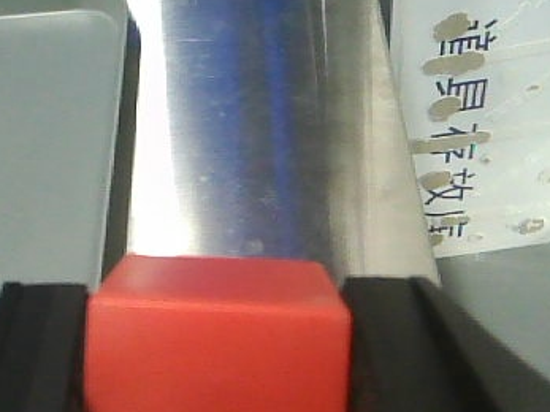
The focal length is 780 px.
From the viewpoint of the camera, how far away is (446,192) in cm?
112.8

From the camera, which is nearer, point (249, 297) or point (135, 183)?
point (249, 297)

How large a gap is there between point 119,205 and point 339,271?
0.102 metres

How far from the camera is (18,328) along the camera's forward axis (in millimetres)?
98

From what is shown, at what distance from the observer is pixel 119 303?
0.319 feet

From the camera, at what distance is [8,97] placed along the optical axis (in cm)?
38.7

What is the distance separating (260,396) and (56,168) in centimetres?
27.9

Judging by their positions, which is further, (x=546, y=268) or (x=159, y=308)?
(x=546, y=268)

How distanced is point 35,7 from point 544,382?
1.286 feet

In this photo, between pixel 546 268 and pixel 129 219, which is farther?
pixel 546 268

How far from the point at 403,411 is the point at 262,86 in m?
0.308

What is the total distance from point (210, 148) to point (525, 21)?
0.644 m

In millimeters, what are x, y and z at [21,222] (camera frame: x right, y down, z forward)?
(-111, 8, 342)

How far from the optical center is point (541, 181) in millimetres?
1136

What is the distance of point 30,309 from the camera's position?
10.2cm

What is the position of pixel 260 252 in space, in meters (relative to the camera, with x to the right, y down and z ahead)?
(-0.006, 0.019, 0.331)

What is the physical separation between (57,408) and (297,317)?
30 mm

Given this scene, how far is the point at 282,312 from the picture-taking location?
3.90 inches

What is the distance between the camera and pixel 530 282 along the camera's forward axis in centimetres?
121.7

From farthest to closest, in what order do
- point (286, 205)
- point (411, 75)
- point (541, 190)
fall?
point (541, 190), point (411, 75), point (286, 205)

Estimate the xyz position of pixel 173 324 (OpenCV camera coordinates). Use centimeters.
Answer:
(-1.2, 1.4, 9.8)

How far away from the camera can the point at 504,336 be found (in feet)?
3.840

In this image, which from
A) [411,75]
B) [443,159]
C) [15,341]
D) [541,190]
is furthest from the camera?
[541,190]
